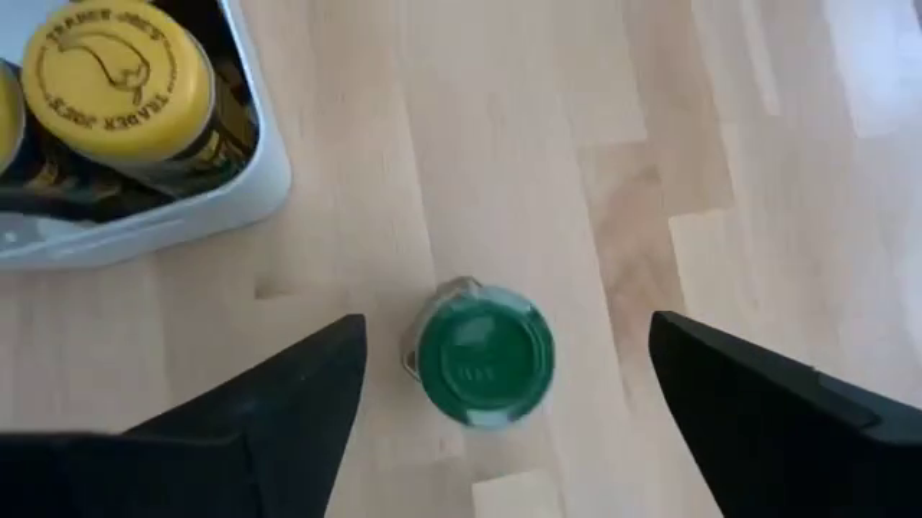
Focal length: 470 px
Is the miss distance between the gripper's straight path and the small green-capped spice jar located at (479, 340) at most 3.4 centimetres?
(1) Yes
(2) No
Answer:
(1)
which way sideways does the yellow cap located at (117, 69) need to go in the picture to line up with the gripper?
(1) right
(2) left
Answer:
(1)
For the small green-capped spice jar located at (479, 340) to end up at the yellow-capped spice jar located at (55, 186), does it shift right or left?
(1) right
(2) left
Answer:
(2)
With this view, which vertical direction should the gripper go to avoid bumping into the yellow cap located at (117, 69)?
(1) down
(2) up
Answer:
(1)
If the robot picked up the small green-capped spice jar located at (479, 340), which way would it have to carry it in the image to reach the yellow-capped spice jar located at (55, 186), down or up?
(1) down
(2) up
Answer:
(2)
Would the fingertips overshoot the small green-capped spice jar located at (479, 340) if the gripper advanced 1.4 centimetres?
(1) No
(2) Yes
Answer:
(1)
